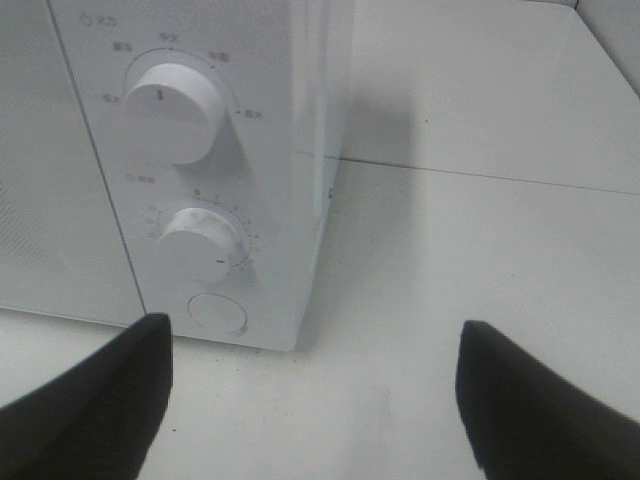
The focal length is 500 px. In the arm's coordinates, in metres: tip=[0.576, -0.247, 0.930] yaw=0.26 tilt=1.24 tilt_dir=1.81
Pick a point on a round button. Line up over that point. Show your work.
Round button: pixel (216, 311)
Spot straight below the gripper: below the picture
Error right in the picture ≈ -0.049 m
Error up in the picture ≈ 0.116 m
Picture right, in the arm's axes = (cos(yaw), sin(yaw)) = (cos(0.26), sin(0.26)) = (0.966, 0.257)
Picture up, in the arm's axes = (-sin(yaw), cos(yaw)) = (-0.257, 0.966)
Move = error right × picture right + error up × picture up = -0.049 × (0.966, 0.257) + 0.116 × (-0.257, 0.966) = (-0.077, 0.099) m
Target = tip + move = (0.576, -0.247) + (-0.077, 0.099) = (0.499, -0.148) m
Length of the move = √((-0.077)² + 0.099²) = 0.125 m
Lined up to begin with (within 0.02 m)? 0.125 ≥ 0.02, so no
